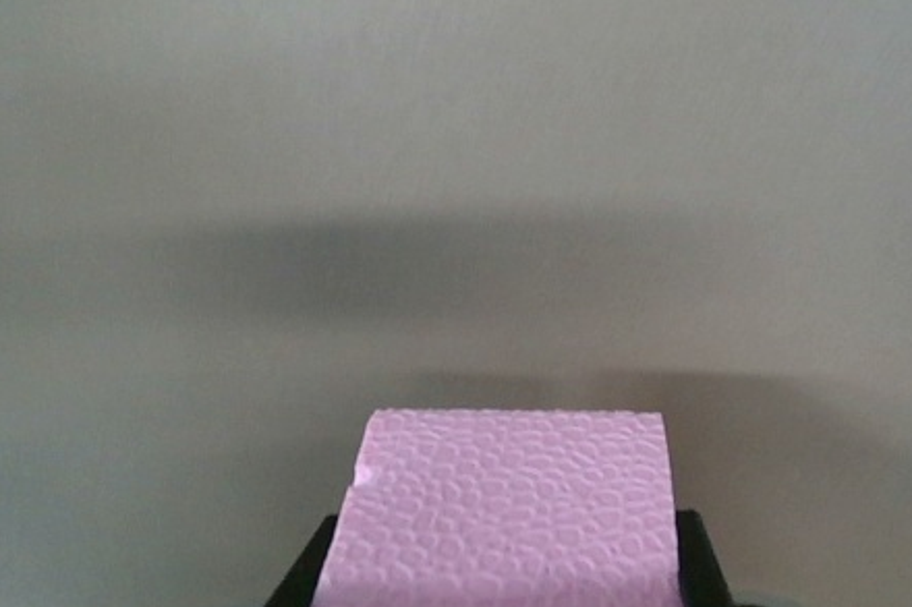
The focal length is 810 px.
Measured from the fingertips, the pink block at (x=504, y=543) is 0.040 meters away.
